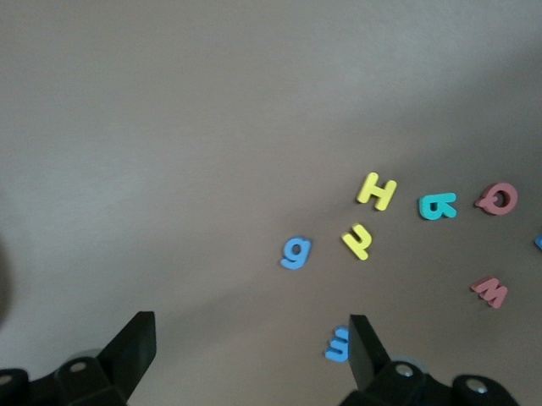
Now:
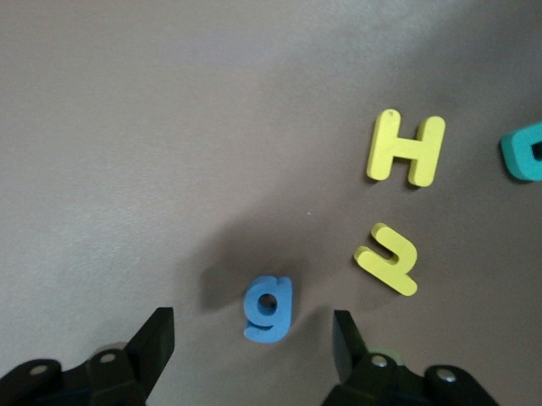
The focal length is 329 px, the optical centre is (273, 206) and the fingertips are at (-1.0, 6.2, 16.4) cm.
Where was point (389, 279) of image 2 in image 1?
[355, 250]
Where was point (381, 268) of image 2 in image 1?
[353, 244]
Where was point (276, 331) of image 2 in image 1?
[297, 263]
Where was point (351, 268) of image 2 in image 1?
[339, 241]
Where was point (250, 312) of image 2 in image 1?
[286, 251]
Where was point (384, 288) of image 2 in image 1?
[352, 254]
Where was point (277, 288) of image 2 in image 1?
[302, 242]
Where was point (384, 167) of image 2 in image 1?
[365, 197]
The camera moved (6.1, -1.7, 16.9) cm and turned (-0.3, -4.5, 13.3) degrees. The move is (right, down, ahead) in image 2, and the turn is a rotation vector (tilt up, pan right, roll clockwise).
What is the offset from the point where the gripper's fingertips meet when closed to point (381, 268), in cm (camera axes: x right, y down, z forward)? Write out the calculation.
Match in image 1: (353, 244)
Lens distortion: small
Without the rotation = (353, 244) rotated by (0.3, 4.5, -13.3) degrees = (387, 220)
Disparity in y = 220 - 268 = -48 px
Pixels from centre = 220 - 206 = 14 px
Depth = (focal length * move down - pixels from centre * move ahead) / disparity = (329 * (-1.7) - 14 * 16.9) / (-48) = (-559.3 - 236.6) / (-48) = -795.9 / (-48) = 16.6 cm
Right of the camera = (x - centre x) * depth / focal length = (381 - 273) * 16.6 / 329 = 5.4 cm
Down from the camera = (y - centre y) * depth / focal length = (268 - 206) * 16.6 / 329 = 3.1 cm
From the fingertips = (right, down, depth) - fingertips = (5.4, 3.1, 16.6) - (-1.0, 6.2, 16.4) = (6.4, -3.1, 0.2) cm
Is that point where the fingertips would close? no
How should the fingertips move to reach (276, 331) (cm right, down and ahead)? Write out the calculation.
Match in image 1: (297, 263)
Lens distortion: small
Without the rotation = (297, 263) rotated by (0.3, 4.5, -13.3) degrees = (335, 252)
Disparity in y = 252 - 331 = -79 px
Pixels from centre = 252 - 206 = 46 px
Depth = (focal length * move down - pixels from centre * move ahead) / disparity = (329 * (-1.7) - 46 * 16.9) / (-79) = (-559.3 - 777.4) / (-79) = -1336.7 / (-79) = 16.9 cm
Right of the camera = (x - centre x) * depth / focal length = (276 - 273) * 16.9 / 329 = 0.2 cm
Down from the camera = (y - centre y) * depth / focal length = (331 - 206) * 16.9 / 329 = 6.4 cm
From the fingertips = (right, down, depth) - fingertips = (0.2, 6.4, 16.9) - (-1.0, 6.2, 16.4) = (1.2, 0.2, 0.5) cm
Is that point where the fingertips would close? maybe
